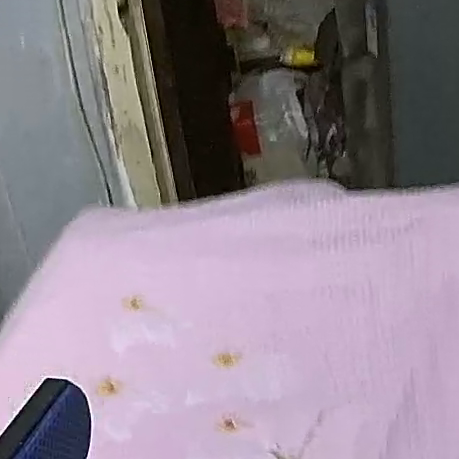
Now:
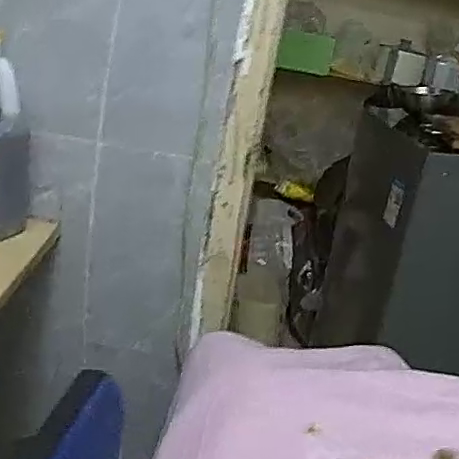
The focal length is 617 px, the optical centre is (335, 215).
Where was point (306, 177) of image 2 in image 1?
[307, 39]
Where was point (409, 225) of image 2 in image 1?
[390, 47]
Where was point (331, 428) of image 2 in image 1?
[164, 297]
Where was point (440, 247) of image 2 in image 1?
[433, 63]
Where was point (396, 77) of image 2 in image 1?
out of view
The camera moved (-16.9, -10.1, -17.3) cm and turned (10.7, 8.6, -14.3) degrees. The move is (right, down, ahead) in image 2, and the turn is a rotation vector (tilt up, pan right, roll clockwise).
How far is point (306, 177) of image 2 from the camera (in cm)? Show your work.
In image 1: (307, 39)
Lens distortion: too large to triangulate
Depth ≈ 210.5 cm
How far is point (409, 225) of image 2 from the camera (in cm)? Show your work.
In image 1: (390, 47)
Lens distortion: too large to triangulate
Depth ≈ 123.4 cm
